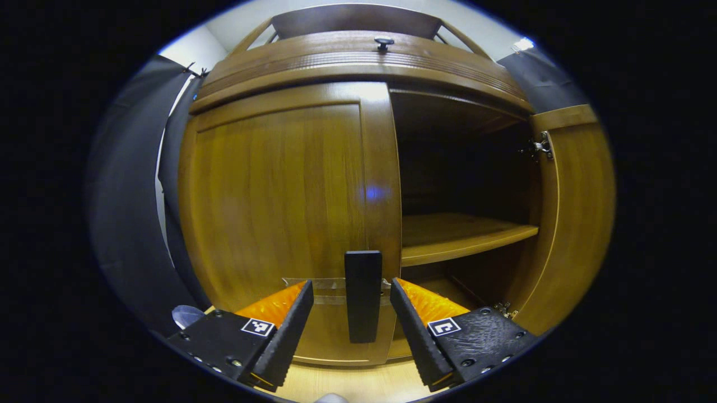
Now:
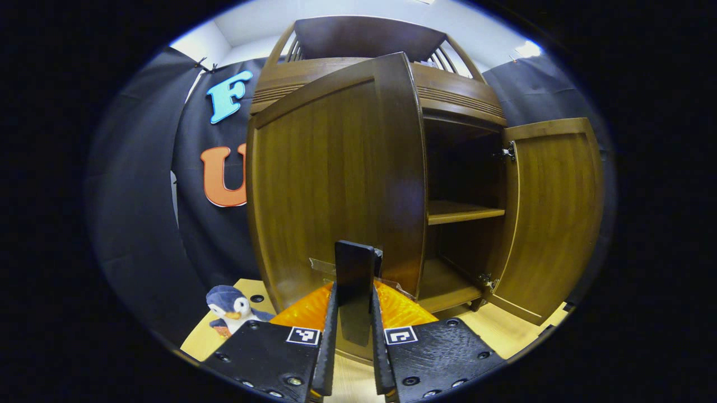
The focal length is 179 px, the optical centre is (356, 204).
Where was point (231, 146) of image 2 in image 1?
hidden
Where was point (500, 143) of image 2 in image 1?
[530, 135]
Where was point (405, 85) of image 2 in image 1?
moved
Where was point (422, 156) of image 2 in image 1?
moved
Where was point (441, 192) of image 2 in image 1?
[452, 202]
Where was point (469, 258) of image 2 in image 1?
[485, 284]
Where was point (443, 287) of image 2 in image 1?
hidden
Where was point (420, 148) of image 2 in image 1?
moved
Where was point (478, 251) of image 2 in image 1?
[497, 277]
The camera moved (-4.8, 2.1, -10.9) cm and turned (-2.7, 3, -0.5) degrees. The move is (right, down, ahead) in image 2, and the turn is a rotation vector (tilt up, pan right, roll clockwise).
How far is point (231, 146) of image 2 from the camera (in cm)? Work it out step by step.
Same point in image 1: hidden, so can't triangulate
Depth ≈ 56.6 cm
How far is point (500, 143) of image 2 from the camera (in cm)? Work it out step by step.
Same point in image 1: (530, 135)
Lens distortion: too large to triangulate
Depth ≈ 27.7 cm
